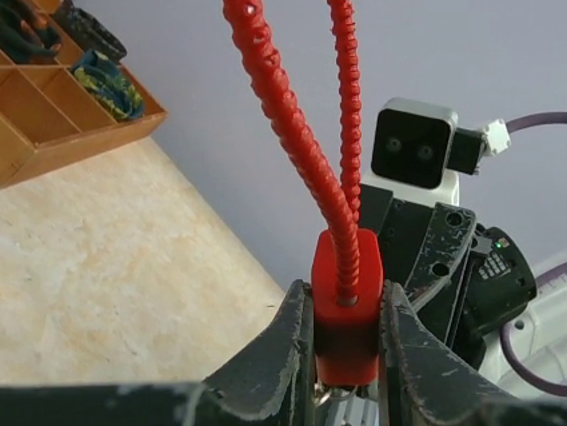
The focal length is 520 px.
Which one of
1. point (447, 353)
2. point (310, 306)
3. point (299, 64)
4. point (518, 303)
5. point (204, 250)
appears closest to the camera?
point (447, 353)

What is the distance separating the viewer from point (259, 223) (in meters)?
0.83

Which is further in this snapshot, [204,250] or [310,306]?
[204,250]

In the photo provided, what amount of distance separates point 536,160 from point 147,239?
1.797 ft

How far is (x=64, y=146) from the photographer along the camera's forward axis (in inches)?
19.80

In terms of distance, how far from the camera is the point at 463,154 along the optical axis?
27.5 centimetres

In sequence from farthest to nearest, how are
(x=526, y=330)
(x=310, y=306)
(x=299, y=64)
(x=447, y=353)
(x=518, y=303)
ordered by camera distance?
(x=299, y=64), (x=526, y=330), (x=518, y=303), (x=310, y=306), (x=447, y=353)

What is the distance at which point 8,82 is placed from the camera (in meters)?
0.52

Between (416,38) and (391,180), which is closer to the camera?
(391,180)

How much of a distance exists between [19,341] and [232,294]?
0.31m

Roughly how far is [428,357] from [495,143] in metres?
0.22

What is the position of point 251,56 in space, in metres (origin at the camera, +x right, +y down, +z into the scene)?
(-0.005, -0.023, 0.079)

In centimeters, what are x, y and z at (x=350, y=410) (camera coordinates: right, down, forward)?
(8.7, 25.9, 67.0)

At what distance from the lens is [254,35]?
0.08 metres

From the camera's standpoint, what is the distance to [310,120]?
2.595 ft

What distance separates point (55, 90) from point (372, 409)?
575 millimetres

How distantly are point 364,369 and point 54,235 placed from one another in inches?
15.93

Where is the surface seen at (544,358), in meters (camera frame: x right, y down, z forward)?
(0.228, 0.127, 0.428)

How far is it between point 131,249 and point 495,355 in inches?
14.43

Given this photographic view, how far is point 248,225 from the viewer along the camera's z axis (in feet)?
2.74

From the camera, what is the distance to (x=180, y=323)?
0.53m

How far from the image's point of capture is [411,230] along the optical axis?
255 millimetres
